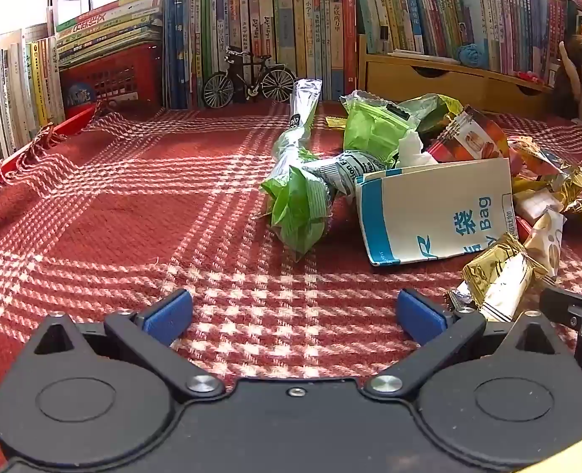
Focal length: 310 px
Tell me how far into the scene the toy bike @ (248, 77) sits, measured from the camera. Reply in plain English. The toy bike @ (248, 77) sits about 51.1 cm away.
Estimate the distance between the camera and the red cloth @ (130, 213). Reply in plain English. The depth is 22.8 cm.
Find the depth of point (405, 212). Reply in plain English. 18.0 cm, roughly.
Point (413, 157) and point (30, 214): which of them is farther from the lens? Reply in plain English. Probably point (30, 214).
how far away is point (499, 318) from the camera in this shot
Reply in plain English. It's about 12.0 cm away.
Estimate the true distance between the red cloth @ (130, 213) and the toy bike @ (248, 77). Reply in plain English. Estimated: 39.3 cm.
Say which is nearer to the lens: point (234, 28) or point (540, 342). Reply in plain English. Point (540, 342), it seems.
